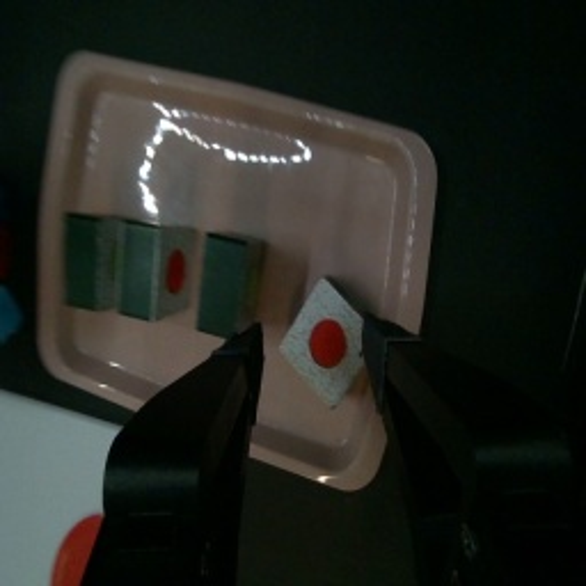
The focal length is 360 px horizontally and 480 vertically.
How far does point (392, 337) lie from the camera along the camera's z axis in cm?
11.7

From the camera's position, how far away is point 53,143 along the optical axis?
0.676ft

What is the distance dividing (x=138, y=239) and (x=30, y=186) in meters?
0.11

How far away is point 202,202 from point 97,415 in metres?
0.13

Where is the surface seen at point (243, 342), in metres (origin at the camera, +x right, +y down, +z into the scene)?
(-0.018, 0.012, 0.124)

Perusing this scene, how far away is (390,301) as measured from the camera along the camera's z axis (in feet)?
0.63

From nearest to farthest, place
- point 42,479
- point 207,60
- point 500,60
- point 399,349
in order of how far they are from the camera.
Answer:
point 399,349 < point 500,60 < point 207,60 < point 42,479

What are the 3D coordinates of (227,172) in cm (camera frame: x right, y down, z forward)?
(-3.8, -5.1, 20.1)

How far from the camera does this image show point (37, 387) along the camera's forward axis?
235 millimetres

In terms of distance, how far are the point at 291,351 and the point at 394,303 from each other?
0.06m

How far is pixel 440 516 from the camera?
10.1cm

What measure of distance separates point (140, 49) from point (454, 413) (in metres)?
0.21

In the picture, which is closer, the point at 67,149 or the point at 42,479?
the point at 67,149

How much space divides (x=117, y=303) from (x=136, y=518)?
12.5 cm

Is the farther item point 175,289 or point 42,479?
point 42,479

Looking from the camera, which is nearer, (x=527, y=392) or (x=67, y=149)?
(x=527, y=392)

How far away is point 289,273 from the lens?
7.90 inches

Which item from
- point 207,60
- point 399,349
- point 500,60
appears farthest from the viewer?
point 207,60

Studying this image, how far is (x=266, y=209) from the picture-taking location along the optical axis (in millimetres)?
199

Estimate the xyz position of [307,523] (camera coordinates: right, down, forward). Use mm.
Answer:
(7, 102, 212)

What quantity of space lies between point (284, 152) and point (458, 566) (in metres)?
0.16

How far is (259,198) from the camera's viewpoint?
0.20 meters

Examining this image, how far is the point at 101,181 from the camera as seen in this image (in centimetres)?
21.4
